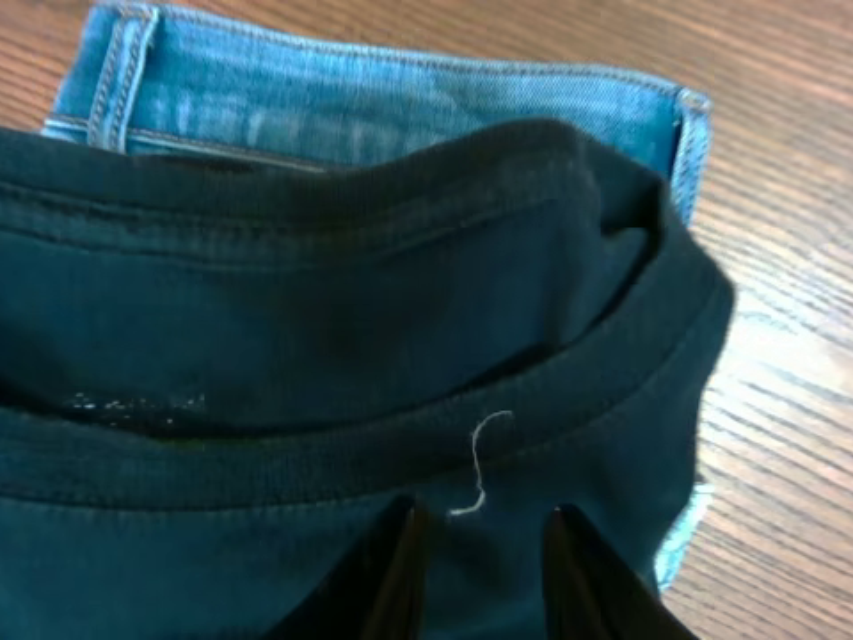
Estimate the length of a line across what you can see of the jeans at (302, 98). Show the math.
Real span ~ 17.5 cm
Edges: (72, 69), (706, 149)
Apparent span = sqrt((706 - 72)**2 + (149 - 69)**2) = 639 px
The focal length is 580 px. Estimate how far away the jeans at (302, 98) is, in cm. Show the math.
Depth = focal length * real span / apparent span = 580 * 17.5 / 639 = 15.9 cm
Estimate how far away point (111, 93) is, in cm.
15.3
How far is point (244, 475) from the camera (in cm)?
11.0
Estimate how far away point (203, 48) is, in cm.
15.5
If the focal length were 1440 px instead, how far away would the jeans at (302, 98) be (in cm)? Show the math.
Depth = focal length * real span / apparent span = 1440 * 17.5 / 639 = 39.4 cm
